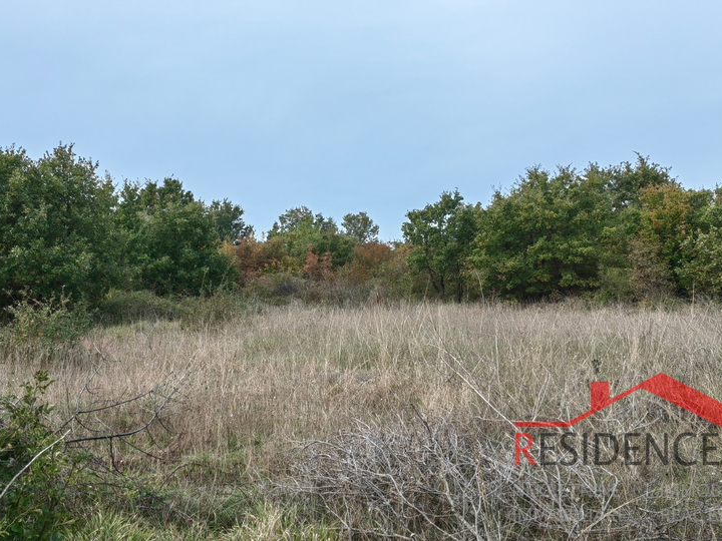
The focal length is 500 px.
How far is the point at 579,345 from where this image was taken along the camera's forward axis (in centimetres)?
699

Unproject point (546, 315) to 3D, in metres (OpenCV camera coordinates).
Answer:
(3.62, 0.89, 10.30)

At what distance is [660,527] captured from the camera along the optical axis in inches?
108

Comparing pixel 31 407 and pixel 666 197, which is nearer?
pixel 31 407

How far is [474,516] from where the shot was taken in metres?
2.81

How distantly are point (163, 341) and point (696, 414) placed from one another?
311 inches

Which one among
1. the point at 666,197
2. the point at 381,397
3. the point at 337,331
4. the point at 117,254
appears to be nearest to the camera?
the point at 381,397

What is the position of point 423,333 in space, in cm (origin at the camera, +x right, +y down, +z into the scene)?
(92, 94, 760)

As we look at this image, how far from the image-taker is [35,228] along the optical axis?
12.9 m

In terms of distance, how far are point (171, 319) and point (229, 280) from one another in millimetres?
6990

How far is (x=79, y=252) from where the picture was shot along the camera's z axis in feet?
45.2

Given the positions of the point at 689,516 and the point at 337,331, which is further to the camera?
the point at 337,331

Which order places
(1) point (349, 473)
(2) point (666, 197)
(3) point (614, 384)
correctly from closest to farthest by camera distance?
(1) point (349, 473)
(3) point (614, 384)
(2) point (666, 197)

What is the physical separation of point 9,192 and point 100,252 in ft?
9.93

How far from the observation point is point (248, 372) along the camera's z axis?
6.74m

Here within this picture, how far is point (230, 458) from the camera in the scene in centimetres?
416

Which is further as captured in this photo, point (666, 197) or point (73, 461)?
point (666, 197)

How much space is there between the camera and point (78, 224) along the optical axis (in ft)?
47.2

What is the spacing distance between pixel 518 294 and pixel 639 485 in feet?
57.6

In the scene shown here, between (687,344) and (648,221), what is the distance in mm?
16565

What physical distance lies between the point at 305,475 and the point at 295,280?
20.5 meters

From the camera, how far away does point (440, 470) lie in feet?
10.0

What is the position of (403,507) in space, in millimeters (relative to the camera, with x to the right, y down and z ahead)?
(247, 1412, 3024)
